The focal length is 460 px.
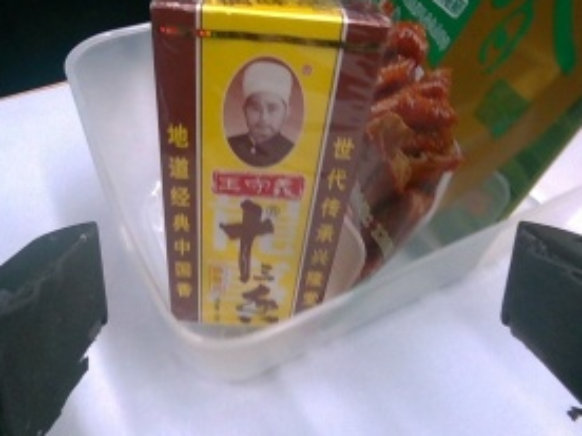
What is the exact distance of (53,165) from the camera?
0.898ft

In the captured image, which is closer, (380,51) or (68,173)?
(380,51)

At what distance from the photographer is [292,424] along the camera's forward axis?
18.2 cm

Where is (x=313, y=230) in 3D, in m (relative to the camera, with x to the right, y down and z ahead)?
(0.007, 0.004, 0.153)

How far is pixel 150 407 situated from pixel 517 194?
0.168m

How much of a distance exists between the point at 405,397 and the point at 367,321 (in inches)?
1.42

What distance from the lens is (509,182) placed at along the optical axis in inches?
7.33

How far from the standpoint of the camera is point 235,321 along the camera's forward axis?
0.181 metres

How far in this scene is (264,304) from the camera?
0.573 feet

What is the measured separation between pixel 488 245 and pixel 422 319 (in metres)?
0.044

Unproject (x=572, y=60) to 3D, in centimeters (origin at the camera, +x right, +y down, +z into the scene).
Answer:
(8.1, -4.6, 13.6)

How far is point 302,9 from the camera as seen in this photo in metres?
0.113

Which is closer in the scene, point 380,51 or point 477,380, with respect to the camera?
point 380,51

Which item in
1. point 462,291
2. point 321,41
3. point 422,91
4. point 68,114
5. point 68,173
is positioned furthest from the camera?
point 68,114

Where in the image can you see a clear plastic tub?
[125, 81]

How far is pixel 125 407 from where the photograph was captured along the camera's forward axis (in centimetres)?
18.2

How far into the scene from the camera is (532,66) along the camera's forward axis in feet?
0.458

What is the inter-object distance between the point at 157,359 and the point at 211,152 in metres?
0.108
